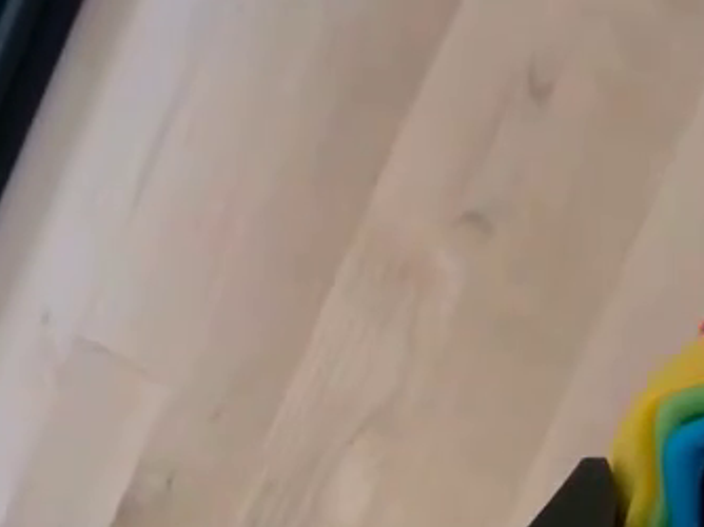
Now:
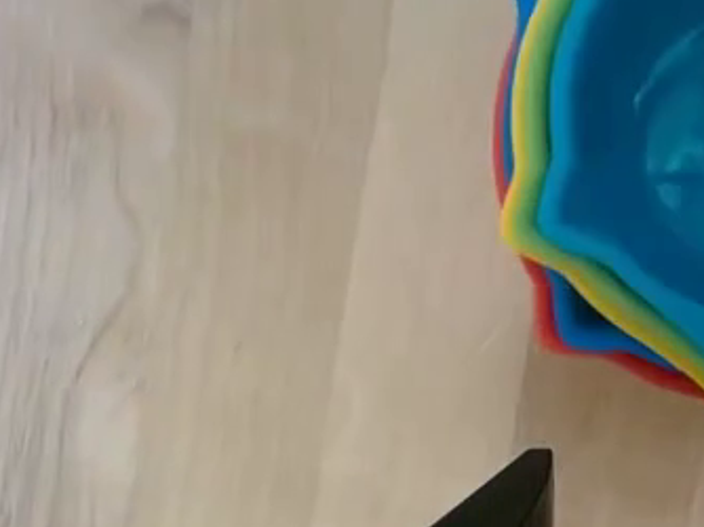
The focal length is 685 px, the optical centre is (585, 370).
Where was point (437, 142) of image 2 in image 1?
[635, 346]
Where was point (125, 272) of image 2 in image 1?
[397, 383]
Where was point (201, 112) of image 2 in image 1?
[478, 288]
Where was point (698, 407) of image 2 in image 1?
out of view
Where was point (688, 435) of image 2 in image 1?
out of view
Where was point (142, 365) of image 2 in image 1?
[388, 449]
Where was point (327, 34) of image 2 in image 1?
[578, 254]
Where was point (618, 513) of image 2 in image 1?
out of view
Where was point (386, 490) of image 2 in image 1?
out of view
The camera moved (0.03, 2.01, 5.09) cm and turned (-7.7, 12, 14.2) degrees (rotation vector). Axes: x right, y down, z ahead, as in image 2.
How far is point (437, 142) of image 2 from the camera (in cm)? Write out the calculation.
In image 1: (635, 346)
Lens distortion: small
With the camera's turn undone = (635, 346) rotated by (7.7, -12, -14.2) degrees = (473, 259)
Disparity in y = 259 − 142 = 117 px
Pixels from centre = 259 − 370 = -111 px
Depth = (focal length × move down − pixels from centre × move ahead) ÷ disparity = (685 × 2.01 − (-111) × 5.09) ÷ 117 = (1376.85 − (-564.99)) ÷ 117 = 1941.84 ÷ 117 = 16.6 cm
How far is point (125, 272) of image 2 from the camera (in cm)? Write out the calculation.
In image 1: (397, 383)
Lens distortion: small
With the camera's turn undone = (397, 383) rotated by (7.7, -12, -14.2) degrees = (230, 357)
Disparity in x = 230 − 125 = 105 px
Pixels from centre = 230 − 585 = -355 px
Depth = (focal length × move right − pixels from centre × move ahead) ÷ disparity = (685 × 0.03 − (-355) × 5.09) ÷ 105 = (20.55 − (-1806.95)) ÷ 105 = 1827.5 ÷ 105 = 17.4 cm
